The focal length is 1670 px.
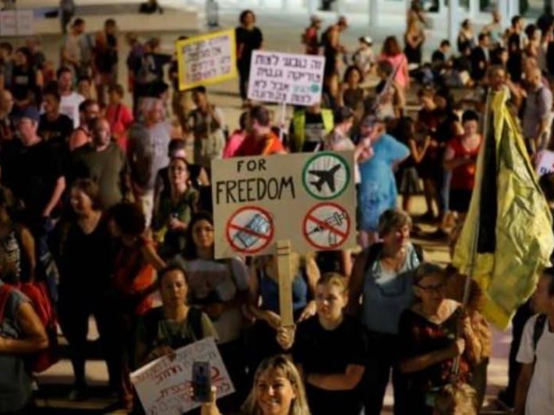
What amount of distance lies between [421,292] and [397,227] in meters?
0.78

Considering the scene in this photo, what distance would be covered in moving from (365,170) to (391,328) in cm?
425

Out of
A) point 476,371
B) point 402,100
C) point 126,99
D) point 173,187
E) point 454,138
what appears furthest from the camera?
point 126,99

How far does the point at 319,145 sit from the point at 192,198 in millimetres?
3211

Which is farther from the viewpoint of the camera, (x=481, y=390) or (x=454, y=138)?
(x=454, y=138)

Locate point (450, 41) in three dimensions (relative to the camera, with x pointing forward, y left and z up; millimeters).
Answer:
(32236, -3361, 3211)

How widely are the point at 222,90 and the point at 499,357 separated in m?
16.1

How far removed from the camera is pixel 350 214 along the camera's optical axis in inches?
359

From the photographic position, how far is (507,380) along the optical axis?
11.3 metres

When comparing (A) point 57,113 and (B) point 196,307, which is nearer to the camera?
(B) point 196,307

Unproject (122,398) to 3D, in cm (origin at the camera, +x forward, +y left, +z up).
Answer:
(1083, 100, -124)

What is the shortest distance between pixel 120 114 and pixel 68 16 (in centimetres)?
1974

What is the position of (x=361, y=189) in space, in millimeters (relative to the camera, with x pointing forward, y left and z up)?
(13613, -694, 146)

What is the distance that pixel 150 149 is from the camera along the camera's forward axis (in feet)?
47.3

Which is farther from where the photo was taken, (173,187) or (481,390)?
(173,187)

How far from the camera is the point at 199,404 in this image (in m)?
8.65

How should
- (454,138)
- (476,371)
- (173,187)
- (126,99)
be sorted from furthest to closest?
(126,99) > (454,138) > (173,187) > (476,371)

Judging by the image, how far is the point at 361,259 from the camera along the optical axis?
9.70 metres

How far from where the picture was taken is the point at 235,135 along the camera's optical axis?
14.1 meters

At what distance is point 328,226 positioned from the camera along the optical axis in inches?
357

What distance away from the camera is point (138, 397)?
358 inches

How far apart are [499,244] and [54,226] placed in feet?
15.1

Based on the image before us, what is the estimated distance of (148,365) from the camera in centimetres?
880
